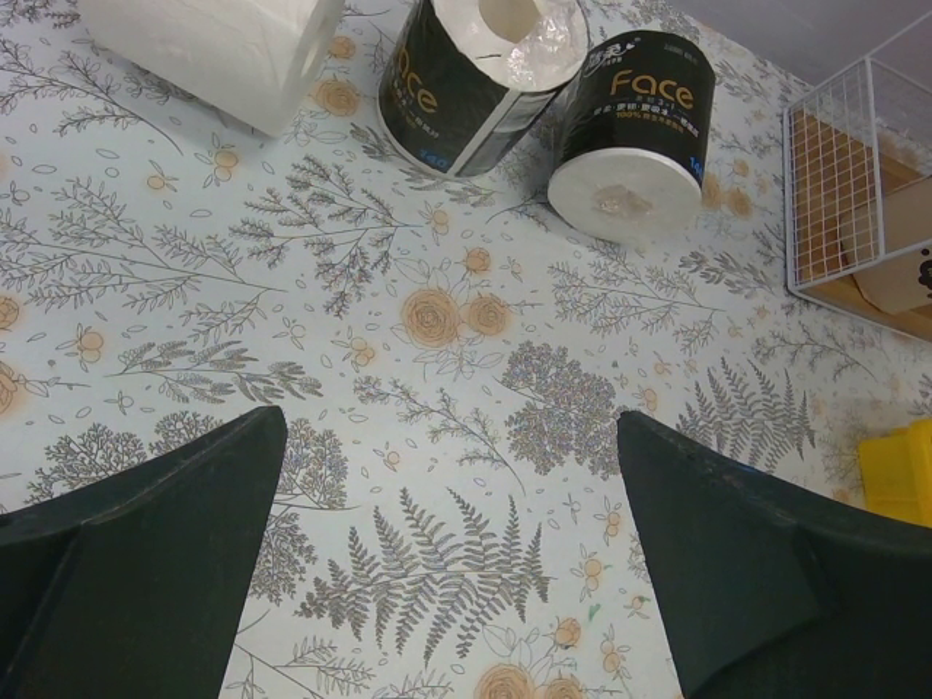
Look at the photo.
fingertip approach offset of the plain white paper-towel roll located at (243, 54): 203 mm
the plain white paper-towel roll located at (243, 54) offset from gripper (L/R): 102 mm left
